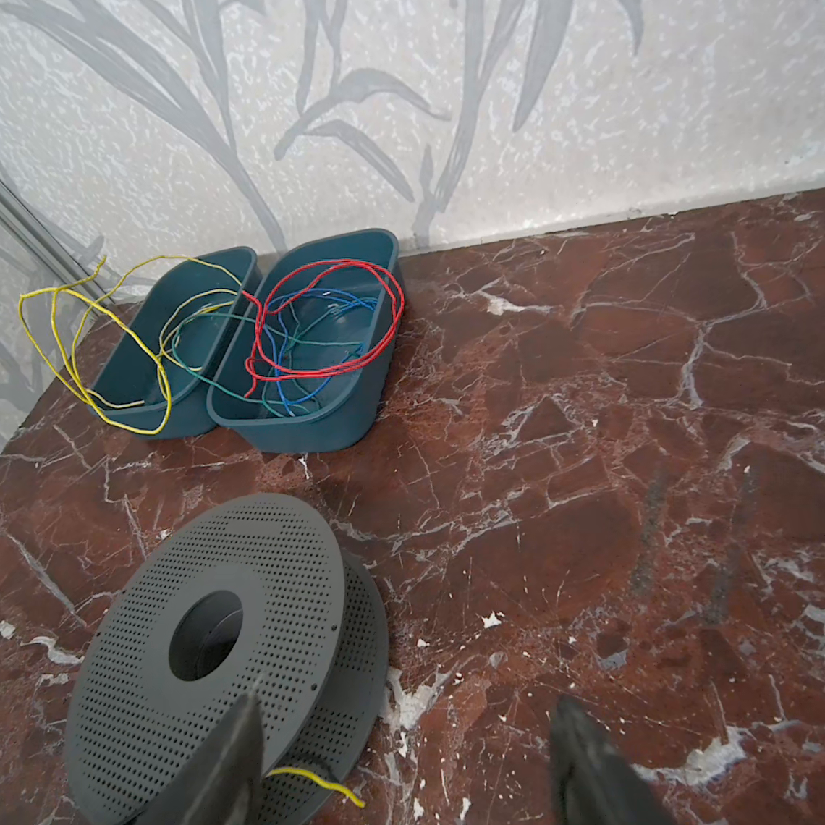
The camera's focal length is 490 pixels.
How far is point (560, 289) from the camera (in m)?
0.479
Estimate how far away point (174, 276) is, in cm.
65.0
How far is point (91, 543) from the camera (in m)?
0.512
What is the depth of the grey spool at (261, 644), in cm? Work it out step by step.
True size ≈ 21.5 cm
Edges: (75, 684), (385, 618)
Size in pixels = √((385 − 75)² + (684 − 618)²) = 317 px
Depth = focal length × true size / size in pixels = 490 × 21.5 / 317 = 33.2 cm
